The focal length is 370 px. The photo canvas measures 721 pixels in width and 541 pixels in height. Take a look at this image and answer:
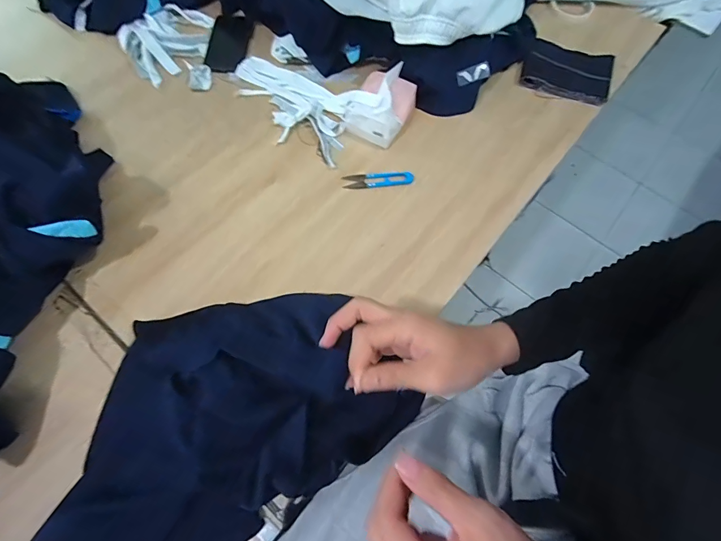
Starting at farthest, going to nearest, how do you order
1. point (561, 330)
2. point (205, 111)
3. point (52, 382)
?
point (205, 111) > point (52, 382) > point (561, 330)

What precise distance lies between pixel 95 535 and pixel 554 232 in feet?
5.773

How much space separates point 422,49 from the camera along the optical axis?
65.1 cm

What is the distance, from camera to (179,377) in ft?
1.455

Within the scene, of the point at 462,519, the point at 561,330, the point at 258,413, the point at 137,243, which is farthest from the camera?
the point at 137,243

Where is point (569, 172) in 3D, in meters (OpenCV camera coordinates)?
(0.929, -0.435, 1.648)

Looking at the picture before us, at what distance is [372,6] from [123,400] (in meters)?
0.724

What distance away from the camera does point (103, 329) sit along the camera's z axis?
527 millimetres

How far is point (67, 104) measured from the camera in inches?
26.55

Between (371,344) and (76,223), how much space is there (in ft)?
1.343

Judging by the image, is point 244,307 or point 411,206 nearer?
point 244,307

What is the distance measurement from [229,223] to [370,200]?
23.6 cm

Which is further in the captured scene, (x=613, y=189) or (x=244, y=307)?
(x=613, y=189)

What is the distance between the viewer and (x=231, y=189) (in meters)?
0.625

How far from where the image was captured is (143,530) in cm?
40.0

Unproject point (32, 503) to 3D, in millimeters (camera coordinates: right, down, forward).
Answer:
(-385, 274, 435)

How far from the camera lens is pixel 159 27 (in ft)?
2.449

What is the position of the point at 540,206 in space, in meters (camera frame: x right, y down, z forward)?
(0.789, -0.279, 1.619)

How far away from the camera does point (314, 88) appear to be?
71.3 centimetres

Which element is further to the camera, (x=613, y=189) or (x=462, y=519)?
(x=613, y=189)

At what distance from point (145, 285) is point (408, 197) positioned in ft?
1.463

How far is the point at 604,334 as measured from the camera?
14.16 inches

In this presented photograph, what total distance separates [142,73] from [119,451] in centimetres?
68.5
